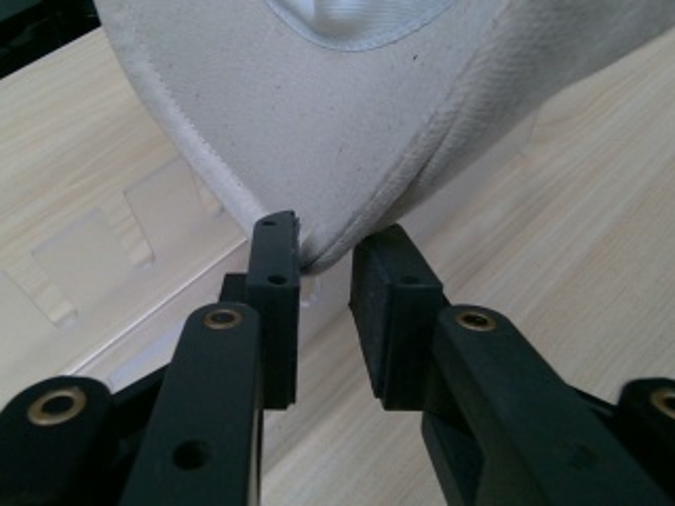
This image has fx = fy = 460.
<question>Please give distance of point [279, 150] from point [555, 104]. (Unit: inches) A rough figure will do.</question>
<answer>Roughly 8 inches in a straight line.</answer>
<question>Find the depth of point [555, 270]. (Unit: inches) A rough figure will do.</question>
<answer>8 inches or so.</answer>
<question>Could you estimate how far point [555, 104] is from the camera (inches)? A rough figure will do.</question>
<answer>Point [555, 104] sits about 11 inches away.</answer>
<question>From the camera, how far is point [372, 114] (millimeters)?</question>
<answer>Estimated at 125 millimeters.</answer>
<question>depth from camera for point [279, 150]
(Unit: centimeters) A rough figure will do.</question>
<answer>Point [279, 150] sits about 15 centimeters away.</answer>
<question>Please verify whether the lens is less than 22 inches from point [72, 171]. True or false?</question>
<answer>True</answer>
